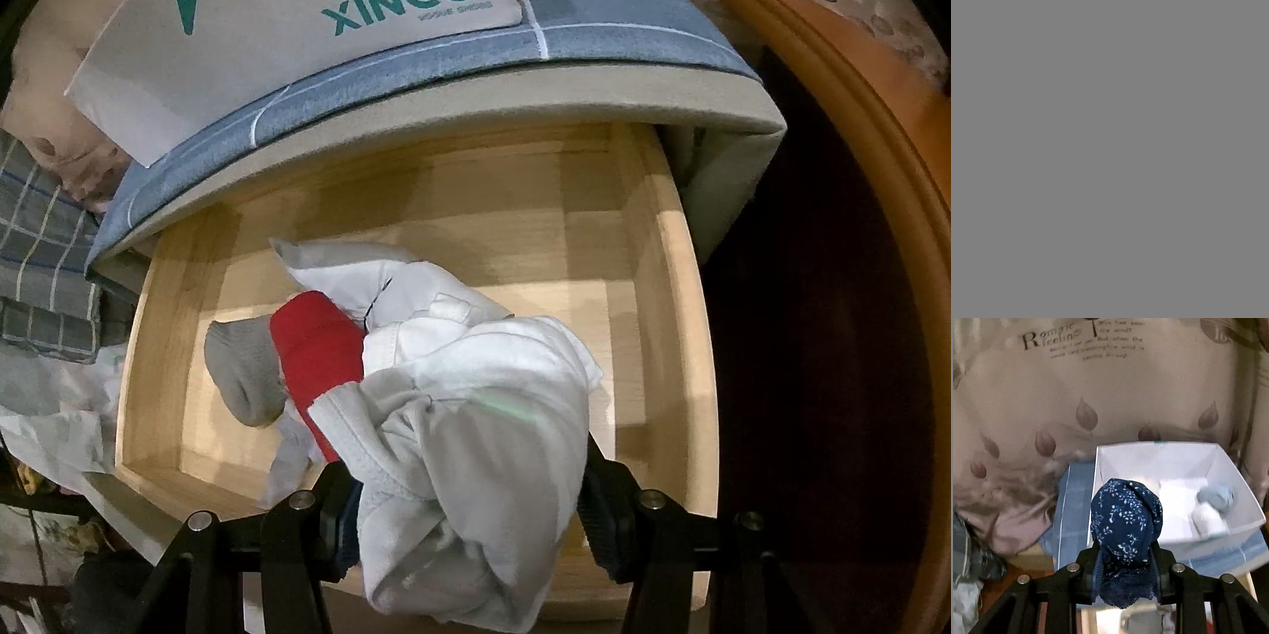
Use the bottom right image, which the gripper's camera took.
<question>From the camera, how far is the white box at pixel (x=1237, y=477)? [centimeters] Reply in plain English.</question>
<answer>Somewhere near 27 cm.</answer>
<question>What's the depth to the blue checked bedsheet at pixel (x=1071, y=499)? [centimeters] Reply in plain English.</question>
<answer>Depth: 40 cm.</answer>
<question>For this photo, is the point at (x=1066, y=472) or the point at (x=1149, y=371) closer to the camera? Reply in plain English.</question>
<answer>It looks like the point at (x=1149, y=371) is nearer.</answer>
<question>I'd like the distance from the camera to the point at (x=1203, y=485). [centimeters] Reply in plain English.</question>
<answer>Maybe 39 cm.</answer>
